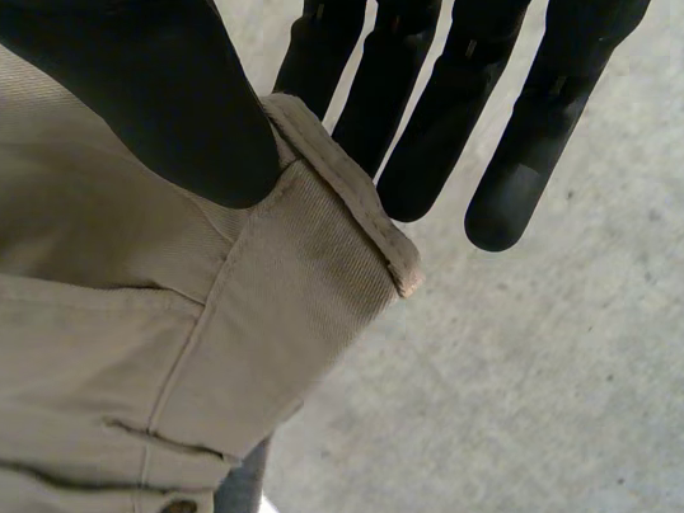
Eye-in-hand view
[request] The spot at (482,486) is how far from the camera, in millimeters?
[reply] roughly 685 millimeters
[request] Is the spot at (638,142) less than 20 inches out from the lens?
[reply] no
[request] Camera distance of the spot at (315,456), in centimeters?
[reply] roughly 71.6 centimeters
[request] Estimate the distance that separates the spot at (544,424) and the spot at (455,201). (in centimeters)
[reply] roughly 32.1 centimeters
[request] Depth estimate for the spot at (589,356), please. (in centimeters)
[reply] roughly 66.5 centimeters
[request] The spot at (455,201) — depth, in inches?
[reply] roughly 27.0 inches
